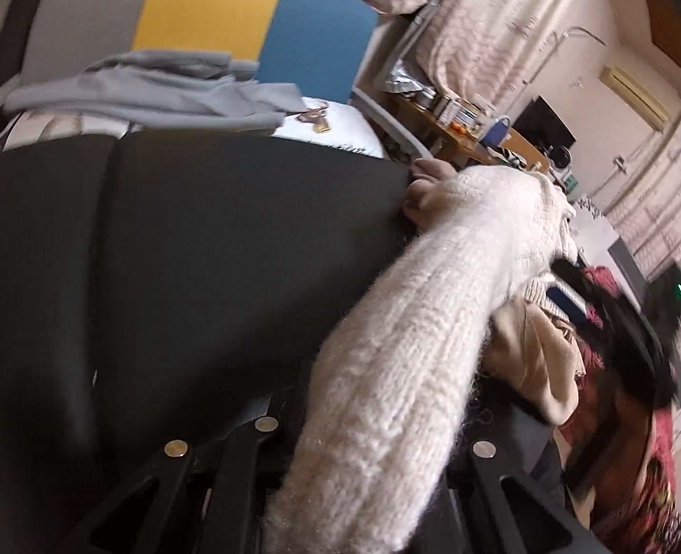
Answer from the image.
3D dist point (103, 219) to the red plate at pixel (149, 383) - Not found.
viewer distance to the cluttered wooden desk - 141.8cm.
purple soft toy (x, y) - No purple soft toy visible.
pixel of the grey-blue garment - (144, 94)
